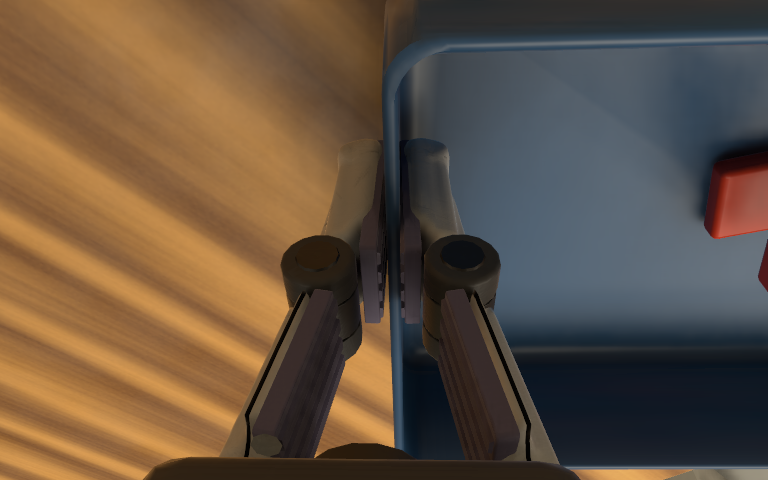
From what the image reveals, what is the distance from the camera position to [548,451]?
0.079m

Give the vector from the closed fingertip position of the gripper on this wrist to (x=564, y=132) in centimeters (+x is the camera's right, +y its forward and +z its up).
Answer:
(4.9, 1.2, 2.2)

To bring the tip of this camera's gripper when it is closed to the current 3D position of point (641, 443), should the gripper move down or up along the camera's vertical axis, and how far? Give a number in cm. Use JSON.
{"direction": "down", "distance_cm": 8.1}

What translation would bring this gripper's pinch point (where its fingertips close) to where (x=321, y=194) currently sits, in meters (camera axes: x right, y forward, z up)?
(-0.026, 0.057, 0.008)

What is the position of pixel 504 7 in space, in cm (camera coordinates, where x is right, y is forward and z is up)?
(2.2, 9.6, 4.3)

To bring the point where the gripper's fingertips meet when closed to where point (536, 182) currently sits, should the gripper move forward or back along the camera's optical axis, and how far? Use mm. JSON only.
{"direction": "forward", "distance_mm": 24}

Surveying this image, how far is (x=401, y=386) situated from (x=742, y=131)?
0.121m

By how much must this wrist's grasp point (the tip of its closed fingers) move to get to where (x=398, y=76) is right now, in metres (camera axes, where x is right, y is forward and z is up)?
(0.000, -0.046, 0.019)

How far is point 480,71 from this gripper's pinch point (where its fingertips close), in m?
0.042

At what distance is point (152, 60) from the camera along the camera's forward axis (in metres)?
0.162

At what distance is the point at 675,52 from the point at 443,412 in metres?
0.139

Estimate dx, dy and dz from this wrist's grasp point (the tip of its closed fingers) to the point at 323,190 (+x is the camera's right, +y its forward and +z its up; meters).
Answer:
(-0.025, 0.055, 0.010)

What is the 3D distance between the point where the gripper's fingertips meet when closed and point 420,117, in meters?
0.029

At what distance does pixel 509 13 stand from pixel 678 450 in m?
0.166

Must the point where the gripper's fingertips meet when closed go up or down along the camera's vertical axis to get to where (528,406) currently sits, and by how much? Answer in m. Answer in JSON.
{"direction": "down", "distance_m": 0.036}

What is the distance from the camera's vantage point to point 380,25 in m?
0.153

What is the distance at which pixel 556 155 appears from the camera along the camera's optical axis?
0.504 feet

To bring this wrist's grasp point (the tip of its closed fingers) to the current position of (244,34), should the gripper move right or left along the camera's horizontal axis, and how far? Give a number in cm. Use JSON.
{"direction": "left", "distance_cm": 4.4}

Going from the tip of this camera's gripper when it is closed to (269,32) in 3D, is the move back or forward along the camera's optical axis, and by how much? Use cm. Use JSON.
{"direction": "forward", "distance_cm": 1.9}

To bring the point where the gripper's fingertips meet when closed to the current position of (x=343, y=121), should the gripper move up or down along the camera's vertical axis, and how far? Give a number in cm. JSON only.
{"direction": "up", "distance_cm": 3.1}
